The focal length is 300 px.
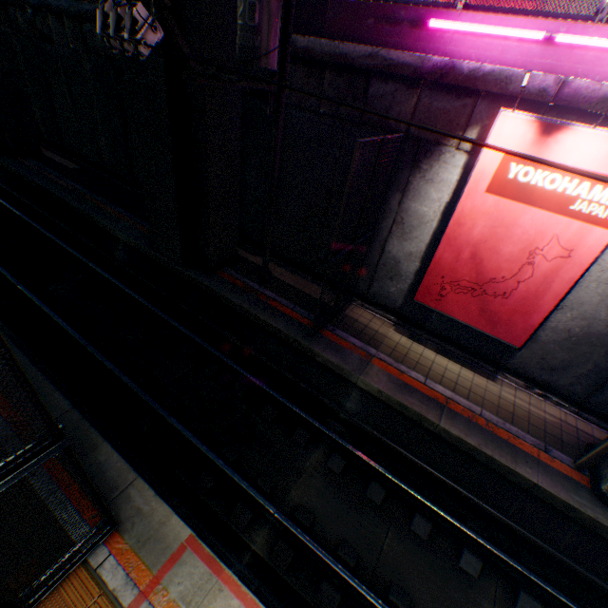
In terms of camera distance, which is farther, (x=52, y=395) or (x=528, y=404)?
(x=528, y=404)

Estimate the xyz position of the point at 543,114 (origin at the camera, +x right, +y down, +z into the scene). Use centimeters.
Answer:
(447, -353, 567)

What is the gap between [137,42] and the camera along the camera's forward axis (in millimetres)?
3994

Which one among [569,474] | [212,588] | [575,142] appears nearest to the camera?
[212,588]

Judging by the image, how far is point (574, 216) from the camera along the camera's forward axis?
558cm

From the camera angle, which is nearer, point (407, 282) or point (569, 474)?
point (569, 474)

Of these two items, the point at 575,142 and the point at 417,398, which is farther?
the point at 417,398

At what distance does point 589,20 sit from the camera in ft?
17.8

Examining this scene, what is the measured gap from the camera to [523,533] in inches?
245

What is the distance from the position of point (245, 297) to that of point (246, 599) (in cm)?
670

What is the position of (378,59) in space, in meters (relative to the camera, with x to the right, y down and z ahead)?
(1.61, -5.30, 6.58)

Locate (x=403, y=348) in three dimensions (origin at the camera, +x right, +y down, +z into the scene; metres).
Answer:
(2.80, 1.24, 8.56)

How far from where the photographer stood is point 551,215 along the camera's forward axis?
575 cm

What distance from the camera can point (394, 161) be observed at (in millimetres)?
7371

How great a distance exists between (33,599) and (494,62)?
11157 mm

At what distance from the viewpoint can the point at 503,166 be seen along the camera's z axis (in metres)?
5.84

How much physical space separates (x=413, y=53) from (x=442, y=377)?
298 inches

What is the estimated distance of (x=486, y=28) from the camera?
570 centimetres

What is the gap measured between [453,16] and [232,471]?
10100mm

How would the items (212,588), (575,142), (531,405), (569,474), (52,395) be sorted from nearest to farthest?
(212,588) < (575,142) < (52,395) < (569,474) < (531,405)

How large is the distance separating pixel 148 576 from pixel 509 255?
833 centimetres

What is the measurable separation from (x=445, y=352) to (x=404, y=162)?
5243mm

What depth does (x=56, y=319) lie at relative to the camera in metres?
8.54
